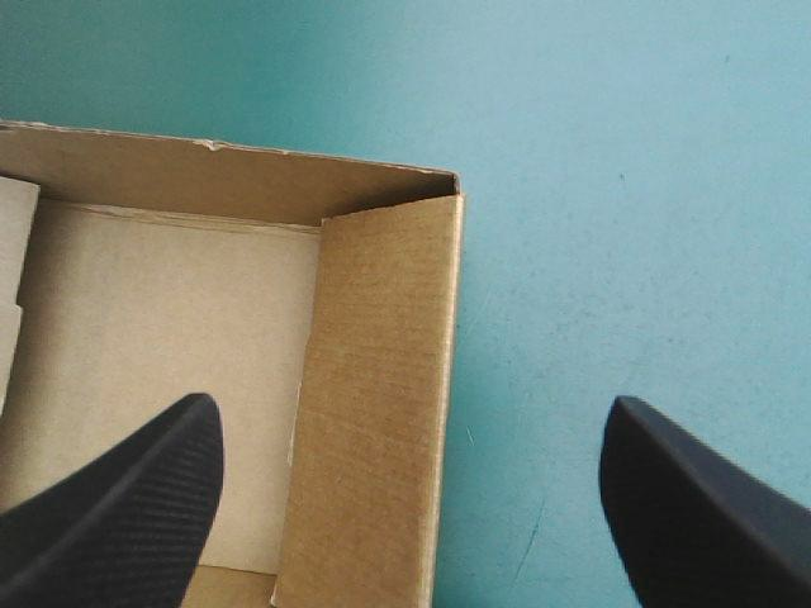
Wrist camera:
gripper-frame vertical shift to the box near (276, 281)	0.050 meters down
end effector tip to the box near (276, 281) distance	0.228 meters
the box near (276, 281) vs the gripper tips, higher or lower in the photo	higher
